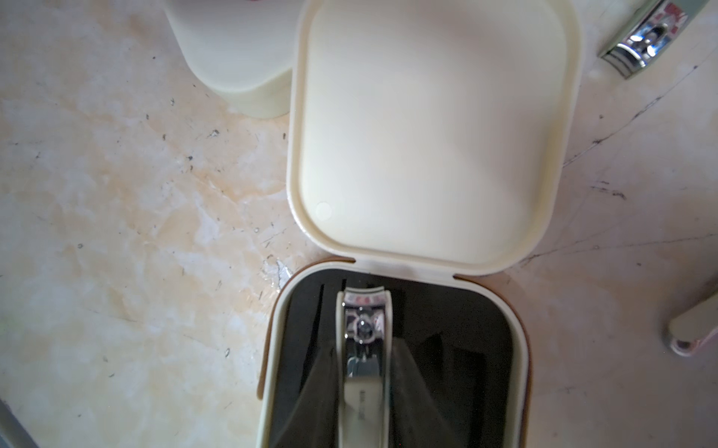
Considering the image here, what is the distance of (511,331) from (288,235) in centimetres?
11.8

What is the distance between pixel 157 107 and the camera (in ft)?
0.482

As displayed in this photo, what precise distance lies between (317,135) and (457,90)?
0.059 m

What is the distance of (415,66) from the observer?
0.323 feet

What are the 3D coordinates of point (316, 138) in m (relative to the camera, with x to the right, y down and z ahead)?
(-0.018, -0.033, 0.107)

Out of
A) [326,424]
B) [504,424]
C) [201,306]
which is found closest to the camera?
[326,424]

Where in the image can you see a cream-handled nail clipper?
[364, 311]

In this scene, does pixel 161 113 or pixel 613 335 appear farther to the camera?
pixel 161 113

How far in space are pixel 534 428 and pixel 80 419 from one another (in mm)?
237

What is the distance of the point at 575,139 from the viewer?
0.404 feet

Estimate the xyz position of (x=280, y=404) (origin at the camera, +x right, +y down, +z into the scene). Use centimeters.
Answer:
(-3.7, 8.2, 12.1)

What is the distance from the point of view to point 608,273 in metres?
0.119

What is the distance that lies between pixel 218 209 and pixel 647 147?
0.718 ft

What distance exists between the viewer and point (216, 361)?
13.4 cm

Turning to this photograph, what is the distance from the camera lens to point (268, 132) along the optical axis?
13.9cm

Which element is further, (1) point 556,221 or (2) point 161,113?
(2) point 161,113

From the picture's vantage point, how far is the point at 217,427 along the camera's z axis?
5.16 inches

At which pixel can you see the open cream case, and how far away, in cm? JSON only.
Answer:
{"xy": [273, 348], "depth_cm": 12.4}

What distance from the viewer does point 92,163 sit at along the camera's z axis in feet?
0.488
